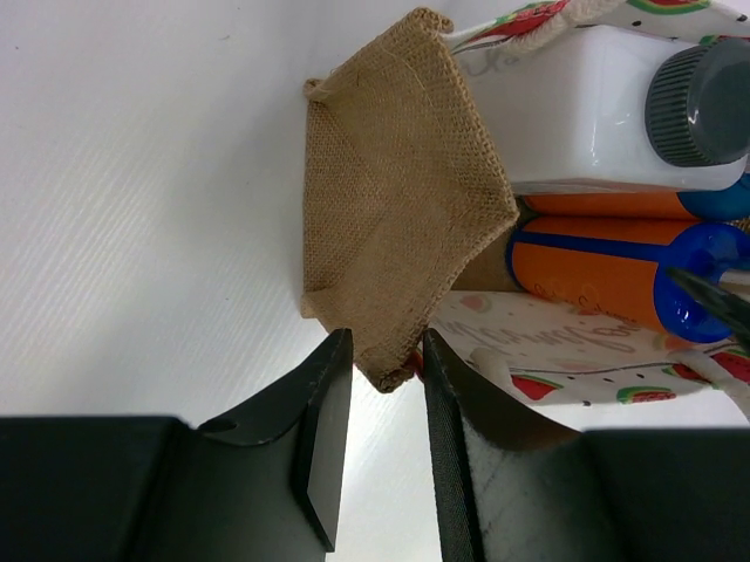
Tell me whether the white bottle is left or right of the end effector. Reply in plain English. Measured against the claw, the white bottle lies right.
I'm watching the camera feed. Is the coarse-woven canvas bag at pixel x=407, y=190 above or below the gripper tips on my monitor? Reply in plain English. The coarse-woven canvas bag at pixel x=407, y=190 appears above the gripper tips in the image.
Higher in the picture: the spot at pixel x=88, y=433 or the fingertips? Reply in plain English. The fingertips are higher in the picture.
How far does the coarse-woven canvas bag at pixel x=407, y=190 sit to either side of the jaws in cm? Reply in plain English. The TCP must translate sideways to align with the coarse-woven canvas bag at pixel x=407, y=190, by 1.0 cm right.
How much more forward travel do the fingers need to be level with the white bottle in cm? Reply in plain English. The white bottle lies ahead of the gripper tips, along the gripper axis, by 4.6 cm.
